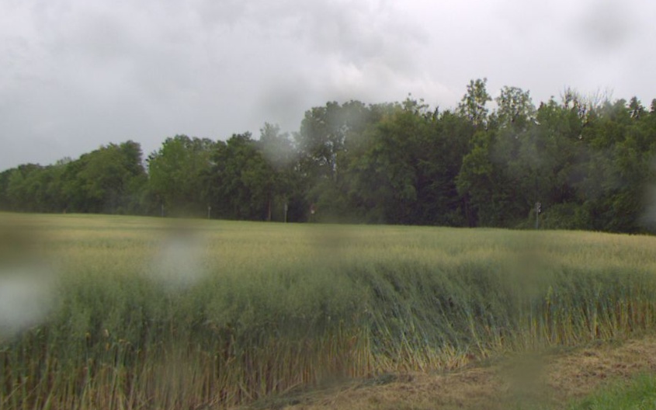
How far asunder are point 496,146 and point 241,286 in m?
65.3

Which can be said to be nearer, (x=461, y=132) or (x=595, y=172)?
(x=595, y=172)

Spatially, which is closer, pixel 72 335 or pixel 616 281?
pixel 72 335

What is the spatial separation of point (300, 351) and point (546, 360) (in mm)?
3271

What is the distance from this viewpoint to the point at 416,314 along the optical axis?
9674mm

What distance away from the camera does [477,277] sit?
1112 centimetres

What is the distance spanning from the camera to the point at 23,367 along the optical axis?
21.4 ft

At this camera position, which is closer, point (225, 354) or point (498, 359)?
point (225, 354)

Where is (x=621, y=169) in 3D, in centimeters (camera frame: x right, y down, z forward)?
(2267, -263, 5847)

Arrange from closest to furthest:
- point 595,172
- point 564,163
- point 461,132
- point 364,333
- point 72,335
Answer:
point 72,335, point 364,333, point 595,172, point 564,163, point 461,132

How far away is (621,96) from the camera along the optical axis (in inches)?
2681

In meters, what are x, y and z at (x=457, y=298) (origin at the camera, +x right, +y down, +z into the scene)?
(1.77, 1.22, 10.34)

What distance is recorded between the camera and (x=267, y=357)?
7151mm

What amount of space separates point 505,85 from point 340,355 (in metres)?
69.8

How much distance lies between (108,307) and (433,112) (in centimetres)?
7392

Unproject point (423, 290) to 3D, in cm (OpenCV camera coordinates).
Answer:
(136, 115, 1075)

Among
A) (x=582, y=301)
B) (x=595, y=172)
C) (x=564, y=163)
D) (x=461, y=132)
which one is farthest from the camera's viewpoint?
(x=461, y=132)

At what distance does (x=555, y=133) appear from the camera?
63.9 meters

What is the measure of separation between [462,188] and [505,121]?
876cm

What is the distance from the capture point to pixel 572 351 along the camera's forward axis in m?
9.34

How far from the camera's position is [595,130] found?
68.4m

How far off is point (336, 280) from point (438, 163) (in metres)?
67.2

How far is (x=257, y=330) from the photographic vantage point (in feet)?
23.7
